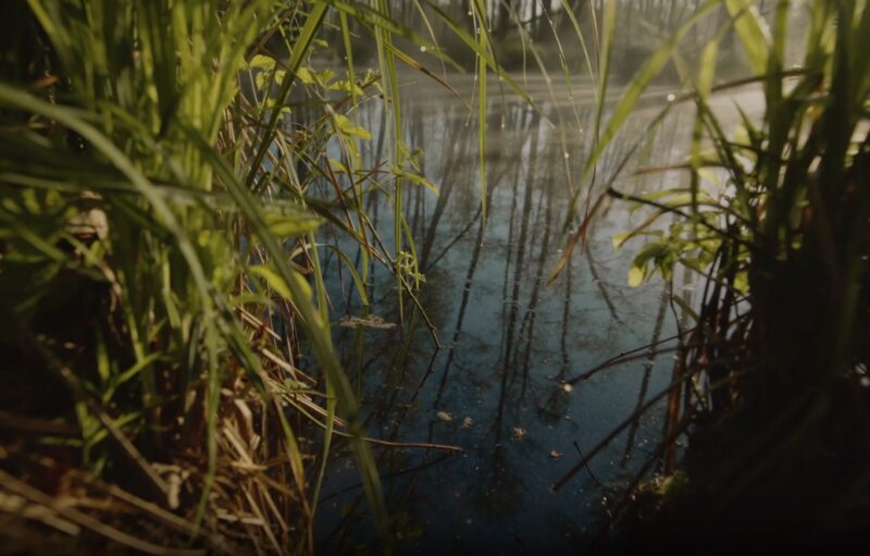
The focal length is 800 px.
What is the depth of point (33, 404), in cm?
89.3
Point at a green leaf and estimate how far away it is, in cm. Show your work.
Pixel: (290, 224)
Edge pixels: (265, 222), (320, 224)
Size in the image = √((320 − 265)² + (224 − 222)²) = 55 px
Actual size ≈ 6.0 cm
Distance from the camera = focal length × actual size ÷ size in the image = 800 × 6.0 ÷ 55 = 87.3 cm
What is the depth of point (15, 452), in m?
0.82
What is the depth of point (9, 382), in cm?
89.0
